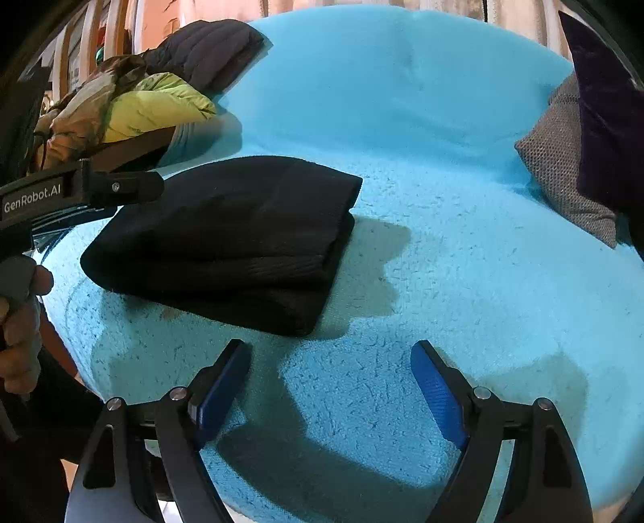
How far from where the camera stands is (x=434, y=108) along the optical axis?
464 mm

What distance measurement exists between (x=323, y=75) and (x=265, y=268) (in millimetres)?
633

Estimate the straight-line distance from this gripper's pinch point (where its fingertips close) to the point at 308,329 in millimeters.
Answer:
15

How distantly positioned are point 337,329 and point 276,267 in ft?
0.160

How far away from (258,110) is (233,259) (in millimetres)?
663

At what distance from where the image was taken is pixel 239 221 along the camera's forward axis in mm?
141

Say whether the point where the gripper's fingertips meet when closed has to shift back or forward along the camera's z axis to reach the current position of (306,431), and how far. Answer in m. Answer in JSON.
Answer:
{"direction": "back", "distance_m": 0.034}

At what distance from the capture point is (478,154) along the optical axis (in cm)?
48.1

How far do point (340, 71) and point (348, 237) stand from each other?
554 millimetres

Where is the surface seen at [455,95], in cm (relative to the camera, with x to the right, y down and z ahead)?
(31.3, -44.8, 43.0)

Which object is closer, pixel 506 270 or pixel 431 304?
pixel 431 304

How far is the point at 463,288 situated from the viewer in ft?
0.556

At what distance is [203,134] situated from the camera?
0.651 meters

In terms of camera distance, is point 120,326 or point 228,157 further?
point 228,157

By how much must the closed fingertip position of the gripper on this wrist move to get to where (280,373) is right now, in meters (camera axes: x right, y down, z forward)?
(-0.025, 0.012, -0.012)

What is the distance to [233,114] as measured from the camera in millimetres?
600

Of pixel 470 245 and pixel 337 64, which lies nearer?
pixel 470 245

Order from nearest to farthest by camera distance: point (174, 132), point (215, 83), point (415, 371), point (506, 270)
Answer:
point (415, 371) < point (506, 270) < point (215, 83) < point (174, 132)

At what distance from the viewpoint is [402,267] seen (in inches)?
7.38

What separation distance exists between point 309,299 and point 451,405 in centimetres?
9.0

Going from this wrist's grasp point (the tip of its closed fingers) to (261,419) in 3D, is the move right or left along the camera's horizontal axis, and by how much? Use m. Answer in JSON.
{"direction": "left", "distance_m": 0.032}

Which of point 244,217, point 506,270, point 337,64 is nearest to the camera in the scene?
point 244,217

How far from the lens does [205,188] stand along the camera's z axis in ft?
0.555

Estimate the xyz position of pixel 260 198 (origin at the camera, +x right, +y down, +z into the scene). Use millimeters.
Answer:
(-47, -54, 160)

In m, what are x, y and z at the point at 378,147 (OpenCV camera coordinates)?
(0.123, -0.319, 0.548)

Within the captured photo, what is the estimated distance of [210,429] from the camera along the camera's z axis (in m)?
0.065

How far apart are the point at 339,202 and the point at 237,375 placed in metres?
0.124
